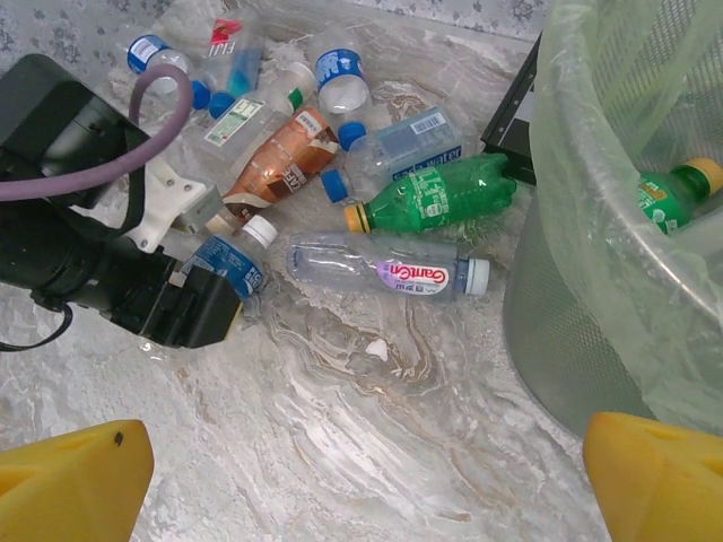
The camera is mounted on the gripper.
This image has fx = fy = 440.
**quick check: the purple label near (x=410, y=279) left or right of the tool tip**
I'm going with right.

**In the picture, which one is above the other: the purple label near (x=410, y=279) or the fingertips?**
The purple label near (x=410, y=279) appears above the fingertips in the picture.

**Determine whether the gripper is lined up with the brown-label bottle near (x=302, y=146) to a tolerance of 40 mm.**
no

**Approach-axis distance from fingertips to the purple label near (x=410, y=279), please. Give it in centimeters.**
27.2 cm forward.

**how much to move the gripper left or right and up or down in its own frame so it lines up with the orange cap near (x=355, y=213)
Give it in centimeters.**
The sideways and vertical offset from the gripper's axis to the orange cap near (x=355, y=213) is 0.7 cm left and 5.7 cm down.

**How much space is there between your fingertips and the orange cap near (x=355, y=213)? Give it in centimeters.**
The gap is 33.7 cm.

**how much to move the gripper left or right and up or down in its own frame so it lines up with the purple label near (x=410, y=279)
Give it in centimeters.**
It's 4.1 cm right and 9.6 cm down in the gripper's frame.

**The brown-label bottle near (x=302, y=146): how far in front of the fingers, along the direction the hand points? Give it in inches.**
Something like 15.5 in.

